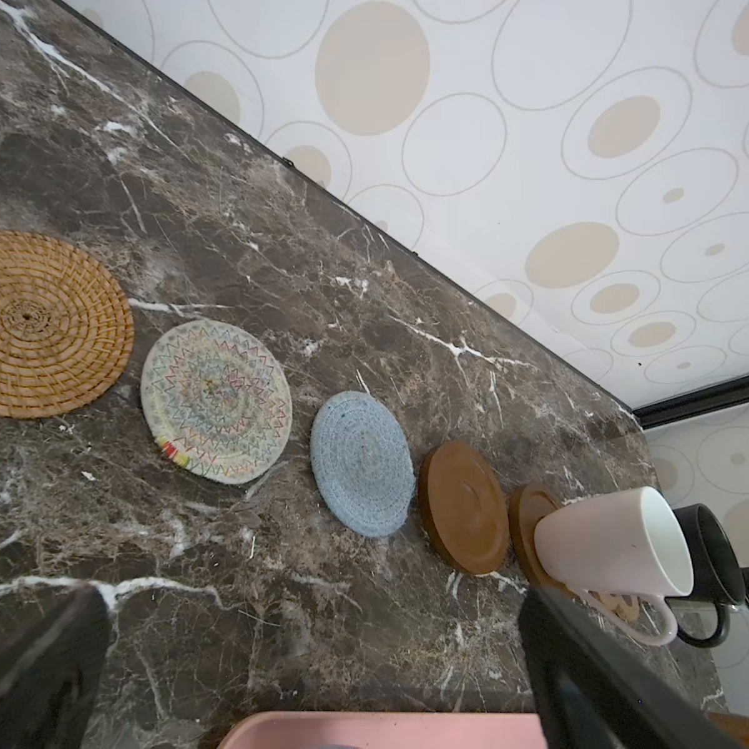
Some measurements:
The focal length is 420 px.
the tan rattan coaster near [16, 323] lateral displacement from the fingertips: Left 15.9 cm
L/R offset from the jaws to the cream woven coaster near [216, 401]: Left 6.2 cm
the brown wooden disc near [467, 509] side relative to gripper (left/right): Right
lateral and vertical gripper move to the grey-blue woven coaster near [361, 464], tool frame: Right 4.0 cm and down 11.8 cm
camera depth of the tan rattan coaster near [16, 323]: 22.8 cm
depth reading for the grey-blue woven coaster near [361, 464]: 33.0 cm
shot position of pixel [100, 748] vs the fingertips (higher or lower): Lower
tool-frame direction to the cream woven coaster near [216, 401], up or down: Down
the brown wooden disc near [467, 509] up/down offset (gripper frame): Down 18.5 cm
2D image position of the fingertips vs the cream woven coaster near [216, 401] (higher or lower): Lower
